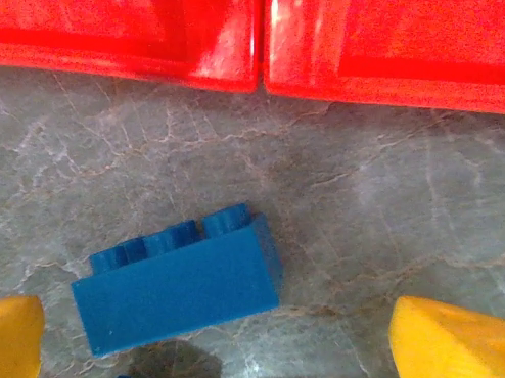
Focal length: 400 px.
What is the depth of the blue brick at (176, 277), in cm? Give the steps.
Real size: about 2.4 cm
Edges: (162, 231), (193, 330)
Apparent size = sqrt((193 - 162)^2 + (330 - 231)^2) = 104 px
Depth = focal length * real size / apparent size = 400 * 2.4 / 104 = 9.2 cm
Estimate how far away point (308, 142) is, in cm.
11.7
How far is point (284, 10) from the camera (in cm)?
7.1
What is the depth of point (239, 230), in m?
0.09
